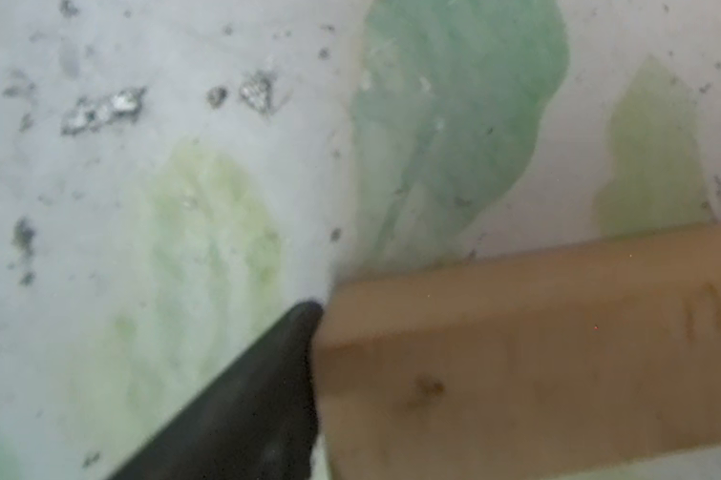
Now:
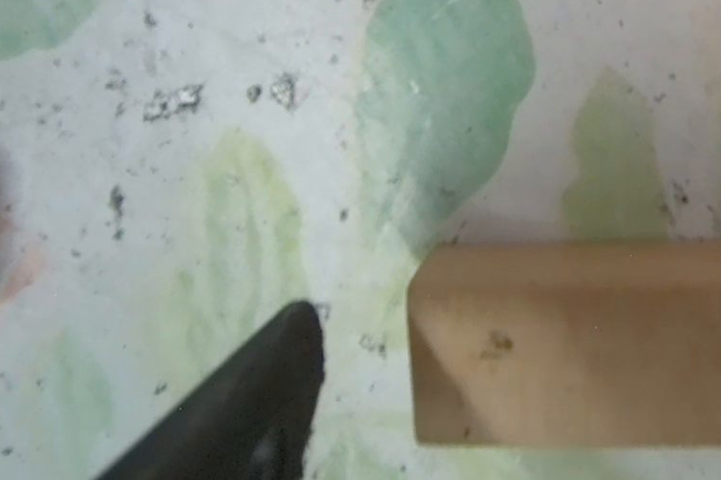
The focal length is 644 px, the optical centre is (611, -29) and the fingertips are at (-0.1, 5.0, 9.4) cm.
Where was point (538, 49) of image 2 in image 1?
[572, 37]
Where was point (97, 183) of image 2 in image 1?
out of view
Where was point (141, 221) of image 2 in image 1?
[61, 260]
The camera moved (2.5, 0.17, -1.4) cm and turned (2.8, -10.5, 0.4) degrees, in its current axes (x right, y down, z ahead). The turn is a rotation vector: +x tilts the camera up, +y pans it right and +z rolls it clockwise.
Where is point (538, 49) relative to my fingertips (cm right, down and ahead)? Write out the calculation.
Same point in image 1: (572, 37)
Lens distortion: small
With the camera's turn undone = (572, 37) rotated by (-2.8, 10.5, -0.4) degrees = (691, 69)
Shift in x = 691 - 538 = 153 px
Pixels from centre = 691 - 611 = 80 px
Depth = (focal length × move right - pixels from centre × move ahead) / shift = (644 × 2.5 - 80 × (-1.4)) / 153 = (1610 - (-112)) / 153 = 1722 / 153 = 11.3 cm
Right of the camera = (x - centre x) × depth / focal length = (538 - 611) × 11.3 / 644 = -1.3 cm
Down from the camera = (y - centre y) × depth / focal length = (49 - (-29)) × 11.3 / 644 = 1.4 cm
From the fingertips = (right, down, depth) - fingertips = (-1.3, 1.4, 11.3) - (-0.1, 5.0, 9.4) = (-1.2, -3.6, 1.9) cm
Would the fingertips close on that exact spot? no
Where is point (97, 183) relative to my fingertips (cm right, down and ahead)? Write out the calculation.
Same point in image 1: out of view, so can't triangulate
Estimated depth ≈ 11.9 cm
Right of the camera ≈ -9.5 cm
Down from the camera ≈ 3.6 cm
From the fingertips = (right, down, depth) - fingertips = (-9.5, 3.6, 11.9) - (-0.1, 5.0, 9.4) = (-9.4, -1.4, 2.5) cm
Would the fingertips close on that exact spot? no
